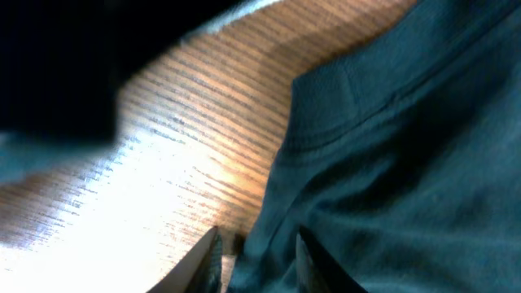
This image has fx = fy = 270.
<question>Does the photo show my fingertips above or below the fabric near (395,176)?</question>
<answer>below</answer>
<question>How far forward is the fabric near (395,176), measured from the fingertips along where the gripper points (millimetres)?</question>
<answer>9</answer>
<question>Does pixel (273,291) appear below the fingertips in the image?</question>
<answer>yes</answer>
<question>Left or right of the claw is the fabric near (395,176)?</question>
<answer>right</answer>
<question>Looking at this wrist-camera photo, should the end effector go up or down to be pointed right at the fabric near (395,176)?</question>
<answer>up</answer>
